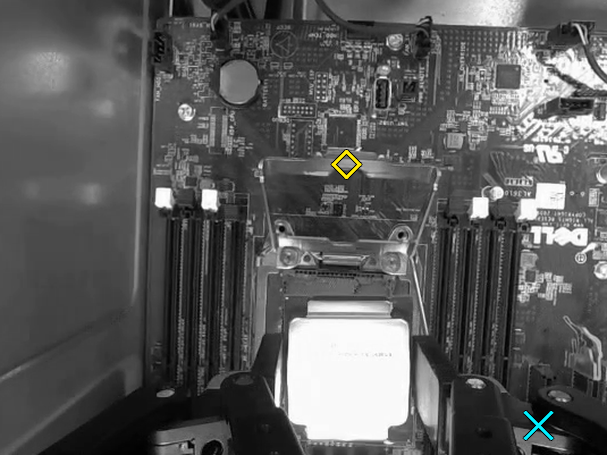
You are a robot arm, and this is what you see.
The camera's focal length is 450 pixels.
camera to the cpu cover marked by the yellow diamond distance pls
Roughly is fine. 0.15 m
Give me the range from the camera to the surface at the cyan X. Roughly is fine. 0.10 m
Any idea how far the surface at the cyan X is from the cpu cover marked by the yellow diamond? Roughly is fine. 0.09 m
